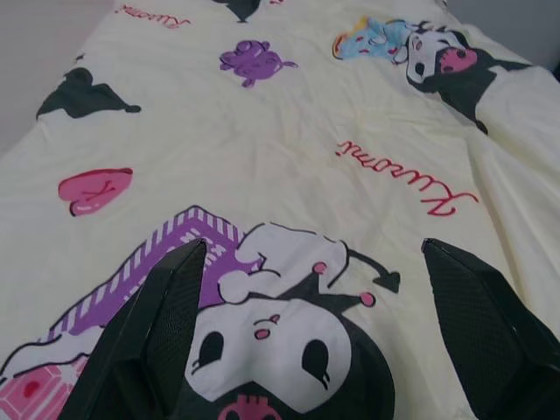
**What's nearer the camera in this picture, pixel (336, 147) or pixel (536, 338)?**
Pixel (536, 338)

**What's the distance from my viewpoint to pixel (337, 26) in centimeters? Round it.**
53 cm

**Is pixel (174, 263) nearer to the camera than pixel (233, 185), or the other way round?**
Pixel (174, 263)

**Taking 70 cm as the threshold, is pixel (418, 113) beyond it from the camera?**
No

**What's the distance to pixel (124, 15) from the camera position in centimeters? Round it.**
60 cm

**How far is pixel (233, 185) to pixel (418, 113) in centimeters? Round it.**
22 cm

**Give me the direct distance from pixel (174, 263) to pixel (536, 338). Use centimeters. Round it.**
8 cm

